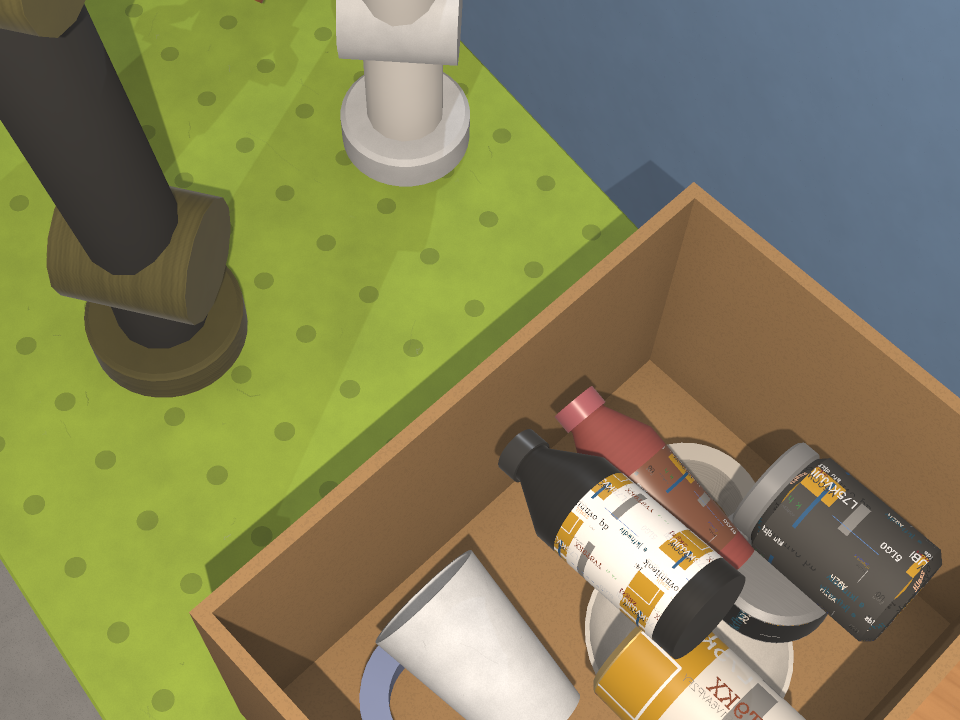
Let me know the depth of the jar at pixel (836, 541).
Answer: approx. 32.8 inches
Let me know the depth of the spot at (453, 116).
Answer: approx. 44.9 inches
Let me know the depth of the cup at pixel (477, 649).
Answer: approx. 34.0 inches
Let me know the depth of the spot at (5, 134).
Answer: approx. 45.9 inches
Let me know the depth of the bottle at pixel (624, 543).
Answer: approx. 30.9 inches
